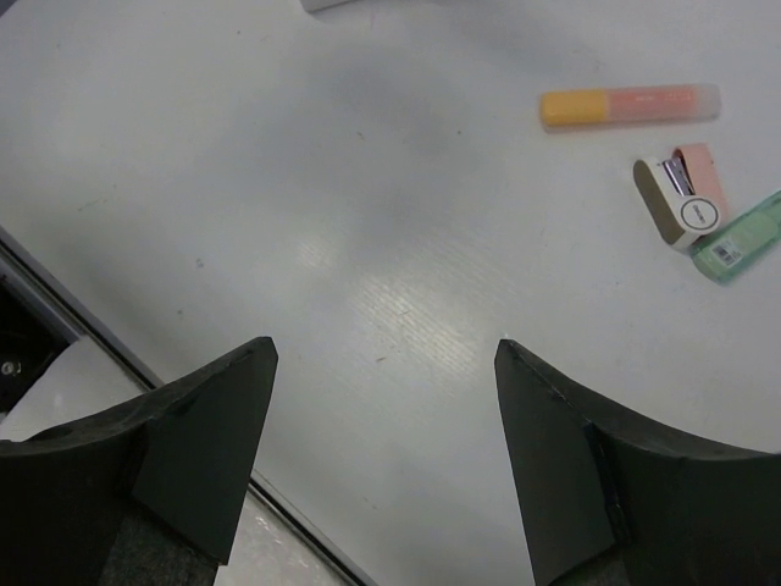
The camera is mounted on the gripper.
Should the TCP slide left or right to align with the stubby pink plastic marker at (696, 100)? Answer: right
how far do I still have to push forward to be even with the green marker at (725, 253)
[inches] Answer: 4.8 in
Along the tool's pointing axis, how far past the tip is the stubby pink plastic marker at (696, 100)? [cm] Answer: 22.6 cm
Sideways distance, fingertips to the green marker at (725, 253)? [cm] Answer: 20.3 cm to the right
